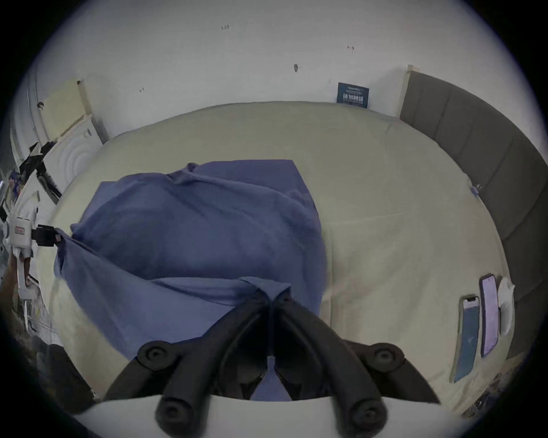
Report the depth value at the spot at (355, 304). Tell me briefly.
From where the picture was taken, the spot at (355, 304) is about 14.6 cm away.
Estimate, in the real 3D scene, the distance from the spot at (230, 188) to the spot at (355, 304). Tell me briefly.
The spot at (230, 188) and the spot at (355, 304) sit about 22.1 cm from each other.
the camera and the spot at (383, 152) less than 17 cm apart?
no
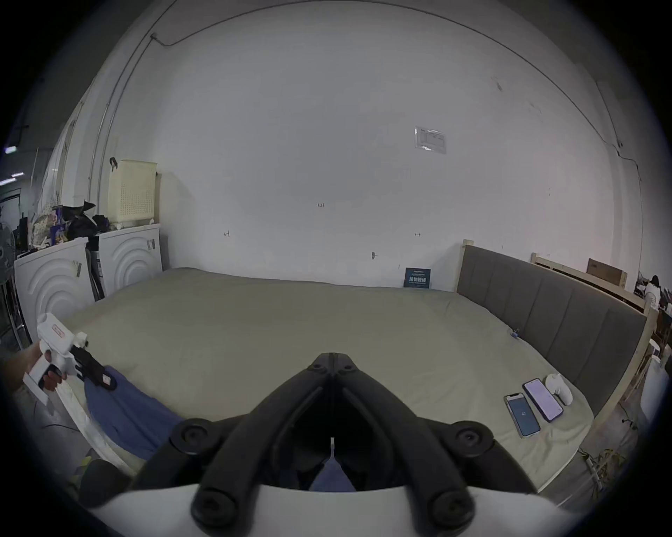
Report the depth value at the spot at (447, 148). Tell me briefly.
From where the picture was taken, the spot at (447, 148) is about 101.0 cm away.
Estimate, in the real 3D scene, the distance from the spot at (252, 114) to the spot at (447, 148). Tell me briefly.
The spot at (252, 114) and the spot at (447, 148) sit about 131.6 cm from each other.
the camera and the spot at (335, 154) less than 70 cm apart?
no
